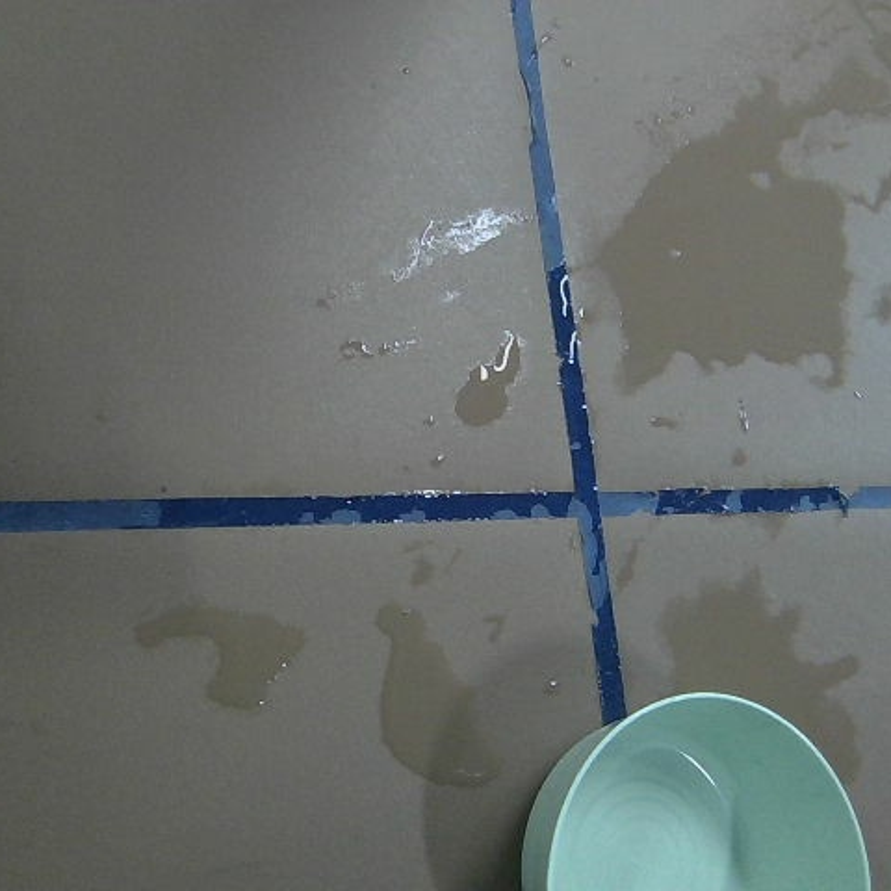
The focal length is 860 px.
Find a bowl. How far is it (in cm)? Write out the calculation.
Pixel: (702, 793)
Edge pixels: (541, 791), (843, 791)
Size in the image = 843 - 541 = 302 px
True size ≈ 10.4 cm
Depth = focal length × true size / size in the image = 860 × 10.4 / 302 = 29.6 cm
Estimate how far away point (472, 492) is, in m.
0.323
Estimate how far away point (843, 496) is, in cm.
37.5
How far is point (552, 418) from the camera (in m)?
0.341
